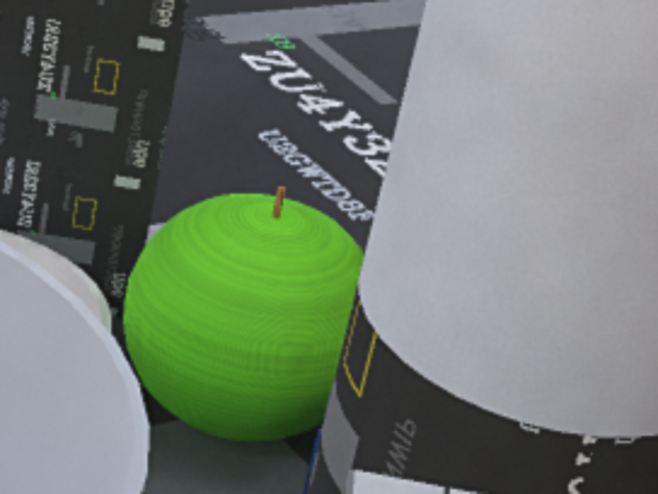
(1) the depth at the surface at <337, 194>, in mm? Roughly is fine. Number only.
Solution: 818
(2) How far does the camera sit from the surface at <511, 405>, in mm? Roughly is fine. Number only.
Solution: 420
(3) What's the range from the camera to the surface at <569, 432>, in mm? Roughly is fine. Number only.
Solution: 421
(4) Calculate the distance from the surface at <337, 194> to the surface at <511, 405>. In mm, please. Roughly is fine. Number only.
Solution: 402
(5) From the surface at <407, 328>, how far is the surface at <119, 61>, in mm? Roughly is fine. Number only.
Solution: 258
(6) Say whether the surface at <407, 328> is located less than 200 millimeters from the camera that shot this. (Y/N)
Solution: N
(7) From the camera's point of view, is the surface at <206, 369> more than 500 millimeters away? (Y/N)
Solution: Y
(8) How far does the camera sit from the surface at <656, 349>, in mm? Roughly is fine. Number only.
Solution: 413
